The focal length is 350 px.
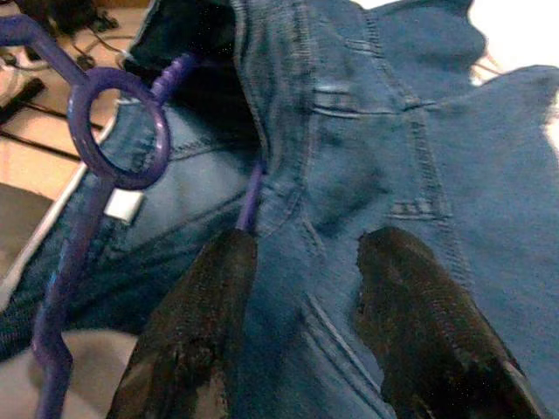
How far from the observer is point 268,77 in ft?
0.55

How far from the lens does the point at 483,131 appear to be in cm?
23.2

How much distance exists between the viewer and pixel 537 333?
0.17 metres

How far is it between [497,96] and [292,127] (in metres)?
0.15

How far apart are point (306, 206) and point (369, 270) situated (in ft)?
0.34

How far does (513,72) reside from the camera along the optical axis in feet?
0.78

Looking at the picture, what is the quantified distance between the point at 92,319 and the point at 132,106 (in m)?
0.15

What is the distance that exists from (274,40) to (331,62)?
35mm

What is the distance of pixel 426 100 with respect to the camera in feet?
0.79

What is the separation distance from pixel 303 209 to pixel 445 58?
0.21 metres

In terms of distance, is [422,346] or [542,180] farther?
[542,180]

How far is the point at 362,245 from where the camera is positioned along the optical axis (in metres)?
0.10

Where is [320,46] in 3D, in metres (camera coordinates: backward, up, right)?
(-0.172, 0.078, 0.021)

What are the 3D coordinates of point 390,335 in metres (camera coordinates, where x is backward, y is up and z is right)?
(-0.076, -0.028, 0.024)

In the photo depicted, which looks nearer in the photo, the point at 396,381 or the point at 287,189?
the point at 396,381

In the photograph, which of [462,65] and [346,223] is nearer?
[346,223]

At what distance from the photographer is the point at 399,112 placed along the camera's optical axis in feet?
0.78

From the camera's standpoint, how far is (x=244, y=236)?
3.78 inches

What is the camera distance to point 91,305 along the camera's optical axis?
164 mm

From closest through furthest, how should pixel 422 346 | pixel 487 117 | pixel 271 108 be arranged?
pixel 422 346 < pixel 271 108 < pixel 487 117

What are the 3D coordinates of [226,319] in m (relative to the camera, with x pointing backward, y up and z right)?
(-0.065, -0.021, -0.010)

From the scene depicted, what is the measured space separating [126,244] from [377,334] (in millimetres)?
144

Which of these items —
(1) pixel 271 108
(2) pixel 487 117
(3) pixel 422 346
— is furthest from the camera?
(2) pixel 487 117
